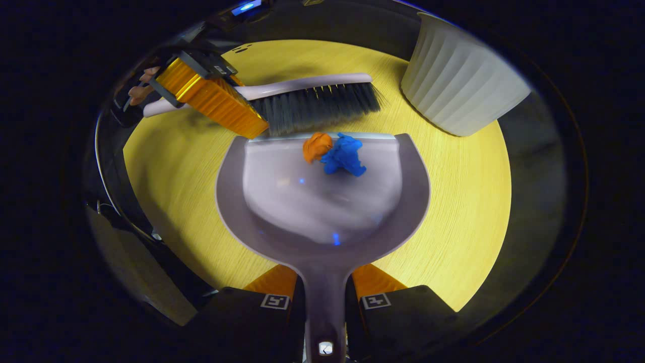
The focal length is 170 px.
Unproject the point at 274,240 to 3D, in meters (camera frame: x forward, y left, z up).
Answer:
(0.153, 0.051, -0.064)

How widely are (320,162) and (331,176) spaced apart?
2.2 centimetres

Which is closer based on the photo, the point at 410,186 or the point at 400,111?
the point at 410,186

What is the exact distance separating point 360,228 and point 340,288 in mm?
90

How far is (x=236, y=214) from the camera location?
14.4 centimetres

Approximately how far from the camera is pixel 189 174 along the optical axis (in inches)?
8.13

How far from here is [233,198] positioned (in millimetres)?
155

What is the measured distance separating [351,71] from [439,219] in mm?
365

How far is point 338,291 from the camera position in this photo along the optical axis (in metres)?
0.084

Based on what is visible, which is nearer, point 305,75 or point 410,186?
point 410,186

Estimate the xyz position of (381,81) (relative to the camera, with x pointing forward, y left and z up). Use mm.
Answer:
(258, -123, 248)

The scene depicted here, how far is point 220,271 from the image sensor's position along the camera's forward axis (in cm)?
16.6

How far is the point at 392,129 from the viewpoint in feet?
0.737

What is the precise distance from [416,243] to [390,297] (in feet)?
0.478

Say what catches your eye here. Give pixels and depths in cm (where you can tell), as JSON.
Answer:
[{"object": "blue paper wad", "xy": [344, 155], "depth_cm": 16.7}, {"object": "yellow desktop", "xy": [453, 212], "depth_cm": 18.5}, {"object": "orange paper wad", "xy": [316, 146], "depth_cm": 17.2}, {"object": "white ribbed garbage bin", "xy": [461, 83]}, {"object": "lilac dustpan", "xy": [322, 206], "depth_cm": 17.7}, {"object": "broom", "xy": [312, 98], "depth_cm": 14.8}]

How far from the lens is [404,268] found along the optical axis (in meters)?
0.167

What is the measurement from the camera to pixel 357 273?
0.337 feet
